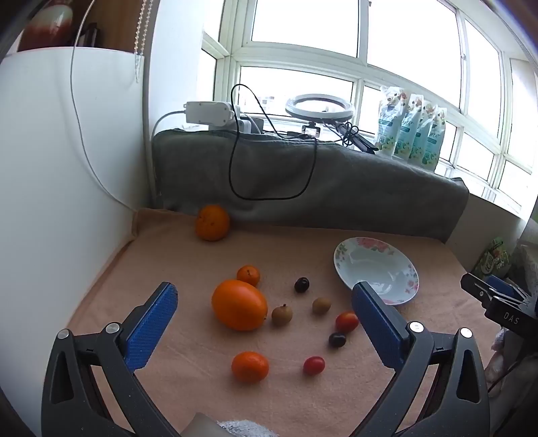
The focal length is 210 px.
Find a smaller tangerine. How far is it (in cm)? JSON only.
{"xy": [247, 273], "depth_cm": 30.7}
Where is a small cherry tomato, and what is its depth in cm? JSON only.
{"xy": [348, 320], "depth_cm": 24.5}
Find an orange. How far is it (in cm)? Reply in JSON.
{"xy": [239, 305], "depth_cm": 23.3}
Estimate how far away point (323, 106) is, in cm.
66.8
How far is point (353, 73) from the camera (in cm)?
81.6
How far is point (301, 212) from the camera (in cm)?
41.3
